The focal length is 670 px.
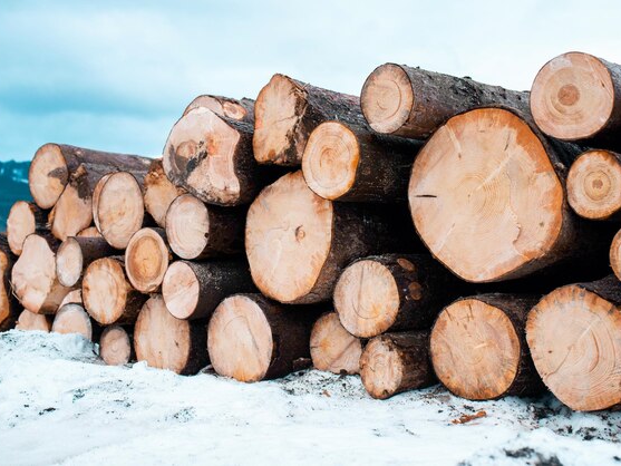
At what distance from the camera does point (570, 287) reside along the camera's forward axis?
285 centimetres

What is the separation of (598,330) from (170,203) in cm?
292

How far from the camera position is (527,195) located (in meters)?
3.01

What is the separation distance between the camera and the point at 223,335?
414cm

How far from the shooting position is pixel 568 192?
286cm

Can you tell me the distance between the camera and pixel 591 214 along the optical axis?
2.80m

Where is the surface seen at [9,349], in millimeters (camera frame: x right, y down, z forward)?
(-2124, 822, 4731)

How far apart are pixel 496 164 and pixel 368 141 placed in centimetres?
69

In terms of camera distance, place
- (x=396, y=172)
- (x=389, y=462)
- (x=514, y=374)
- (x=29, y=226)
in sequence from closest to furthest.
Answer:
(x=389, y=462) < (x=514, y=374) < (x=396, y=172) < (x=29, y=226)

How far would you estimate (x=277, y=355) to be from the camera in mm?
3907

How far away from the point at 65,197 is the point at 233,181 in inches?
101

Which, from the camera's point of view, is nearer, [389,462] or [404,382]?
[389,462]

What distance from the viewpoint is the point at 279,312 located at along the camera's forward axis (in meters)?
3.99

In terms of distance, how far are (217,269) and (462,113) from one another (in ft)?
6.24

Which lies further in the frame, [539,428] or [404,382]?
[404,382]

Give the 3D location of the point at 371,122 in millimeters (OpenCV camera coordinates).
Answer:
(306, -554, 3338)

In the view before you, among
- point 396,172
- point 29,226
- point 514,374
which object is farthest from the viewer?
point 29,226

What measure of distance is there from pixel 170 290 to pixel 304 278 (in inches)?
41.8

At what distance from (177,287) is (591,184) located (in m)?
2.56

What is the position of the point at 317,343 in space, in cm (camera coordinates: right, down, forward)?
(4, 66, 400)

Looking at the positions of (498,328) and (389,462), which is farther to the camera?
(498,328)

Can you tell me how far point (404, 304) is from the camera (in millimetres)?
3413

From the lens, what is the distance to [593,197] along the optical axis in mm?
2792
